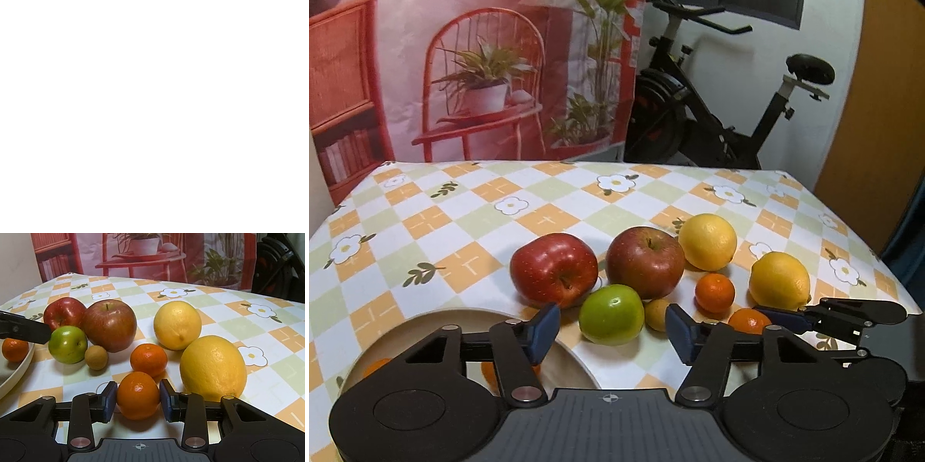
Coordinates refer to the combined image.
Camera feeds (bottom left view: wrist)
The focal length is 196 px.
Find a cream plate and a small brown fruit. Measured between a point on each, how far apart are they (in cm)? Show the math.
Cream plate: at (24, 366), depth ≈ 19.7 cm
Small brown fruit: at (96, 357), depth ≈ 20.5 cm
Gap in the image plane ≈ 8.8 cm
Depth gap = 20.5 - 19.7 = 0.8 cm
Distance = √(gap in the image plane² + depth gap²) = √(8.8² + 0.8²) = 8.8 cm
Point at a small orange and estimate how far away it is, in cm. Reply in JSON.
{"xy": [138, 396], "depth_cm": 12.8}
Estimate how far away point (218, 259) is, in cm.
97.4
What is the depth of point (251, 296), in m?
0.352
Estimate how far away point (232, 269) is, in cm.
101.8
